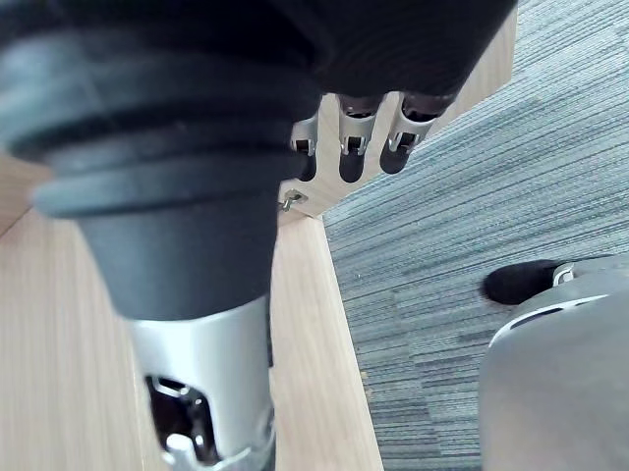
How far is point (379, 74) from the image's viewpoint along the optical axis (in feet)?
0.254

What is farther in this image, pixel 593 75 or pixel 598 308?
pixel 593 75

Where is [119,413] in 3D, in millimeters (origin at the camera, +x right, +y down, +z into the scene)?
(-176, 158, 276)

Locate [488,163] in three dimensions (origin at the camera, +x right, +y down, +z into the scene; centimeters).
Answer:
(33.2, -15.1, 53.5)

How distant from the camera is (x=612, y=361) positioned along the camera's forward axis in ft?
0.387

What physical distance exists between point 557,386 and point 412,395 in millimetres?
490

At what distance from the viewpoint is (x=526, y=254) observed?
1.611ft

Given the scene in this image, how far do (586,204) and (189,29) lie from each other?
61.6cm

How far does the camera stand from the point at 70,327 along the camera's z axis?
1.113 feet

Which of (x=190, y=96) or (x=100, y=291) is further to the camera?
(x=100, y=291)

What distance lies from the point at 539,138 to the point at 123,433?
70.6 cm

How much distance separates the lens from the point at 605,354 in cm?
12.3

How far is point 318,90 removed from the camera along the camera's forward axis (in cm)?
6.4

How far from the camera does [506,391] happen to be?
14.9cm

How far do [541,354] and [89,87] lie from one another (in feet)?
0.656

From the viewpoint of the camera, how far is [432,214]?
1.892ft

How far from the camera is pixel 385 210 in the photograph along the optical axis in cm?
62.6

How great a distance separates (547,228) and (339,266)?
0.377 metres

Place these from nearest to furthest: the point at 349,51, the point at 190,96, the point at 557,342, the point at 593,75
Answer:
1. the point at 190,96
2. the point at 349,51
3. the point at 557,342
4. the point at 593,75

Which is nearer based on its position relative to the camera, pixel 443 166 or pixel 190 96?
pixel 190 96

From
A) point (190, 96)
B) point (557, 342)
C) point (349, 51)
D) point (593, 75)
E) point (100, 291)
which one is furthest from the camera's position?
point (593, 75)

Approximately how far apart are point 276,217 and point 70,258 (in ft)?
1.317

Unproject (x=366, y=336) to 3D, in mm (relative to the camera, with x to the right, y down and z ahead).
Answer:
(125, 187, 614)
